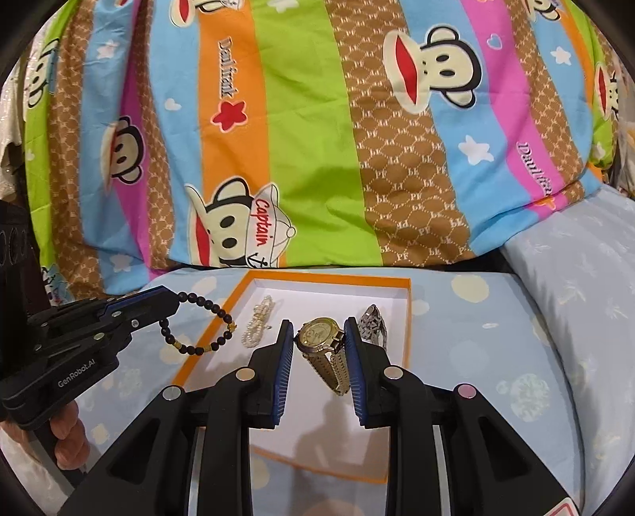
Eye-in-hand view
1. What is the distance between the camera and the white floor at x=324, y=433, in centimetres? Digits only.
17.0
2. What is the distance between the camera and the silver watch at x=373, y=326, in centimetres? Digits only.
24.0
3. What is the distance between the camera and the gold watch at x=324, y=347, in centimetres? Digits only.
10.9
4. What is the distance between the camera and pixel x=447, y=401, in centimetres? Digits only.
6.5
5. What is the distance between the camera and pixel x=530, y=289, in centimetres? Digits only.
21.4
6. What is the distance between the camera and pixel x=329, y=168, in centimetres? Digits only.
35.6
